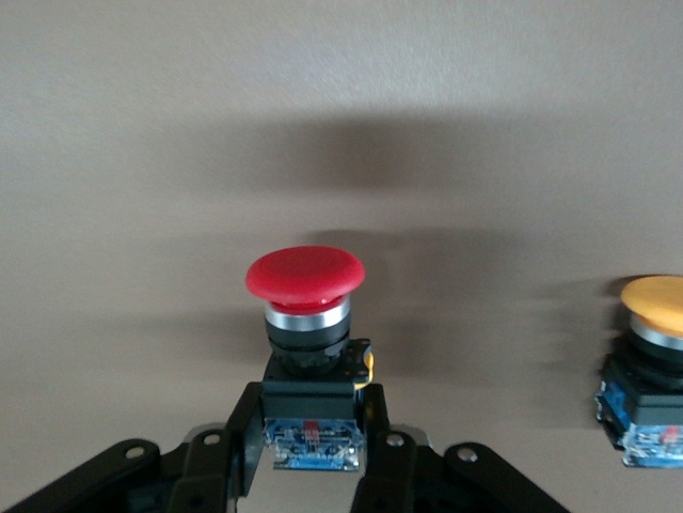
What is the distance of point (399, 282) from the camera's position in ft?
0.64

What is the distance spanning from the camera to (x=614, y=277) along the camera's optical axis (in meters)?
0.18

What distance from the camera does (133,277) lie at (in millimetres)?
209

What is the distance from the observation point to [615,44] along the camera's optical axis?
15.4 cm

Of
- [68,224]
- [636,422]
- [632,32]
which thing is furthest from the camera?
[68,224]

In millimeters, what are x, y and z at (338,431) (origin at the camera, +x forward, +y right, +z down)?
(150, -2, 63)

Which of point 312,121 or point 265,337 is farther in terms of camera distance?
point 265,337

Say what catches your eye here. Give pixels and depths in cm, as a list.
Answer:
- red cap (305, 273): 14.3 cm
- yellow-capped button (657, 310): 16.1 cm

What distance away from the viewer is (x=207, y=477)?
95 mm

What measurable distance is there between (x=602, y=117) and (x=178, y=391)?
0.800ft

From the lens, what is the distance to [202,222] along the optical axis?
0.20m

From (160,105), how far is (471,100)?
0.433 feet

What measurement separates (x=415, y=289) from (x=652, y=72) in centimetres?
12.5

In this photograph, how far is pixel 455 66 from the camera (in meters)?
0.16

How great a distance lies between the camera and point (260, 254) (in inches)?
7.76

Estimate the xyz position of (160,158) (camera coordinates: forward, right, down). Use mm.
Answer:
(187, -84, -45)

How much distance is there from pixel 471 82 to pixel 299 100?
70mm
